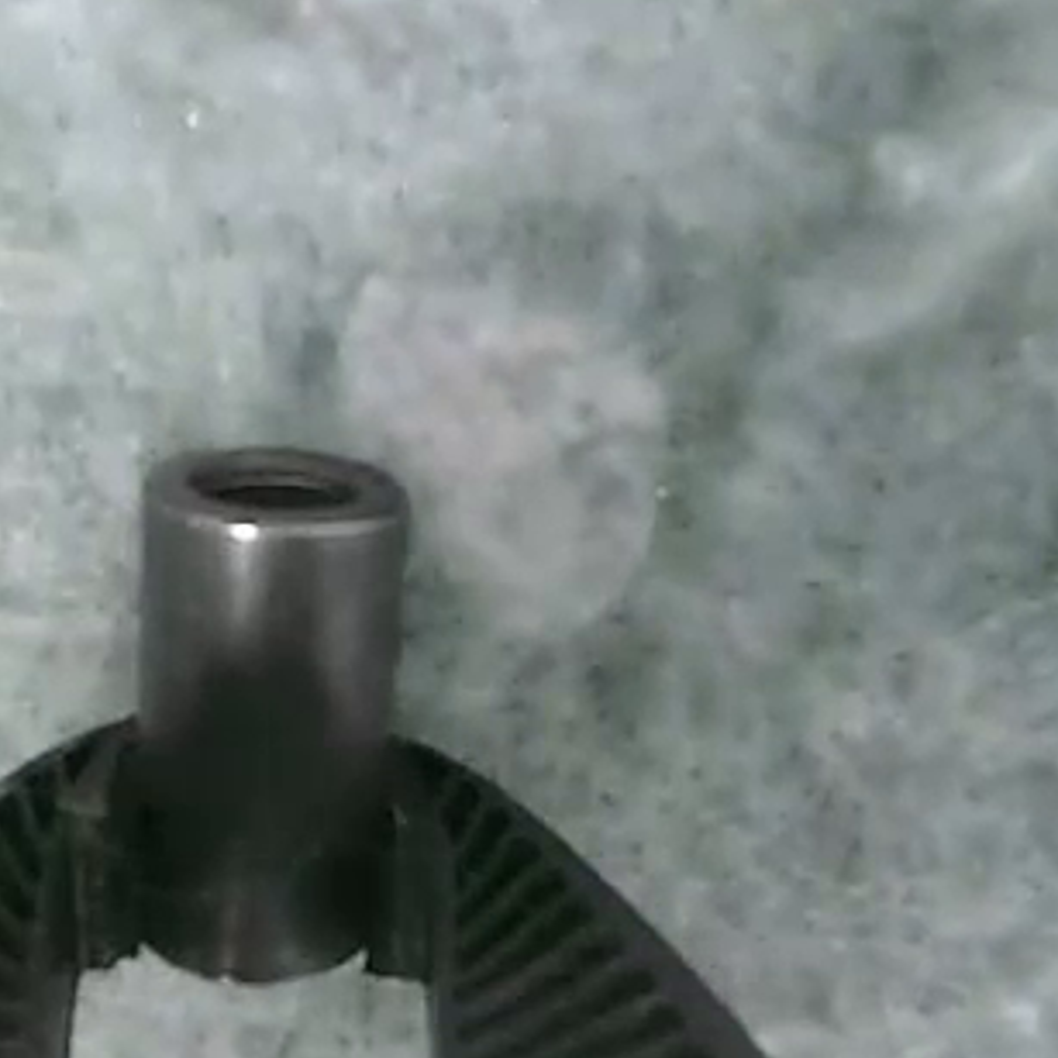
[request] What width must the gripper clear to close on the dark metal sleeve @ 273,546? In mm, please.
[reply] about 18 mm
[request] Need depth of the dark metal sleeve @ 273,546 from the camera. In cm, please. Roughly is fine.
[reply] about 11 cm
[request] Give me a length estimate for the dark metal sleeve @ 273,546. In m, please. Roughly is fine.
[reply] about 0.04 m
